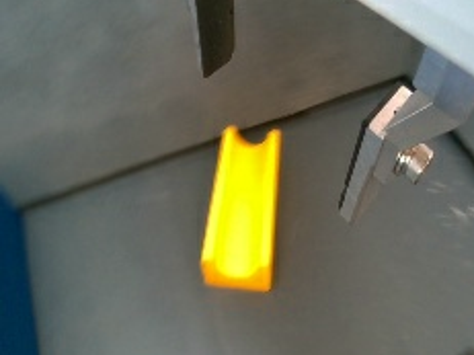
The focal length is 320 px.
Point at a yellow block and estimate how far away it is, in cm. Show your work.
Pixel: (239, 249)
Endpoints: (209, 206), (275, 211)
Apparent size = sqrt((275 - 209)**2 + (211 - 206)**2) = 66 px
Real size ~ 4.8 cm
Distance = focal length * real size / apparent size = 320 * 4.8 / 66 = 23.3 cm
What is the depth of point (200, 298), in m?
0.24
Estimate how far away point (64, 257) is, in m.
0.25
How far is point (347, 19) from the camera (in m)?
0.32
